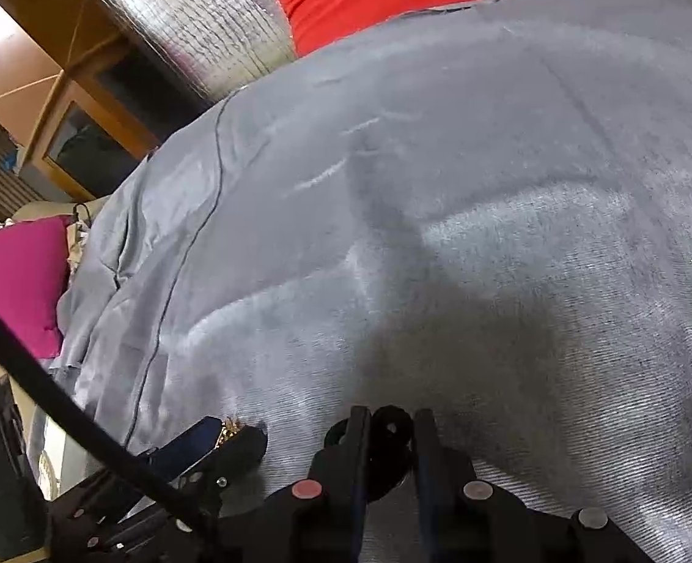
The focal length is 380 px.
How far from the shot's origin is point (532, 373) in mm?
126

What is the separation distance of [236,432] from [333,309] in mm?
87

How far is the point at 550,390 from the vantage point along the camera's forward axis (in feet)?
0.388

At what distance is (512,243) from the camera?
0.540 feet

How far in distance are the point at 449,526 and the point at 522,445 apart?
6.1 centimetres

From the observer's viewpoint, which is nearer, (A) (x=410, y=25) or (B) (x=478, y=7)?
(B) (x=478, y=7)

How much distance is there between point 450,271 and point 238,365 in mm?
151

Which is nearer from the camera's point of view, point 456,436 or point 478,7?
point 456,436

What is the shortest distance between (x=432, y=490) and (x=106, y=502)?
178 mm

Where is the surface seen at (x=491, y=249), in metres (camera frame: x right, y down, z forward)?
(0.068, -0.016, 0.168)

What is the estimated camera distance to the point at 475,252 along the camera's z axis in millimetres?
173

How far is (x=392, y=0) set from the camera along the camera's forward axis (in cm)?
53.2

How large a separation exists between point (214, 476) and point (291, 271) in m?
0.145

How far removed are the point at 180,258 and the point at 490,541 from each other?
457mm

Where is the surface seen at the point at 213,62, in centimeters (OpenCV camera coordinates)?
(-38.1, -61.1, 87.3)

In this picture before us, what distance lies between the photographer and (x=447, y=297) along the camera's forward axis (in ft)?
0.551

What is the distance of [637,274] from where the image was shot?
12.1 centimetres

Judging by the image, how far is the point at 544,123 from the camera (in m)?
0.200

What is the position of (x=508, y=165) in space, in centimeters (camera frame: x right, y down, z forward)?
(9.2, -6.9, 19.5)

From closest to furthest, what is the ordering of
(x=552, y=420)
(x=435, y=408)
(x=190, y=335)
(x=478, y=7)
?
1. (x=552, y=420)
2. (x=435, y=408)
3. (x=190, y=335)
4. (x=478, y=7)

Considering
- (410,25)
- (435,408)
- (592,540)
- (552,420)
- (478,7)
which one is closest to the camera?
(592,540)

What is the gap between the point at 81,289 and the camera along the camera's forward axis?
0.625 metres

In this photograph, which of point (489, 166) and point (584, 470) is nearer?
point (584, 470)
